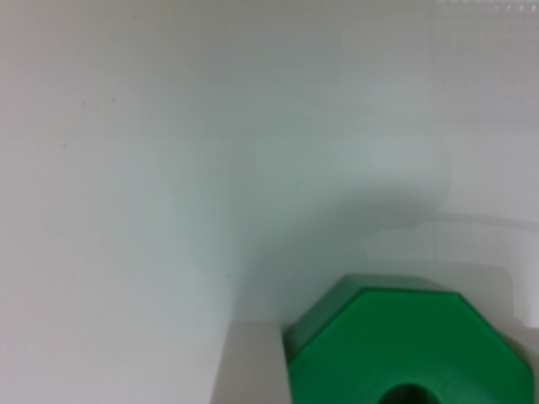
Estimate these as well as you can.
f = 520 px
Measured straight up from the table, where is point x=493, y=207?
0mm
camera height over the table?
153mm
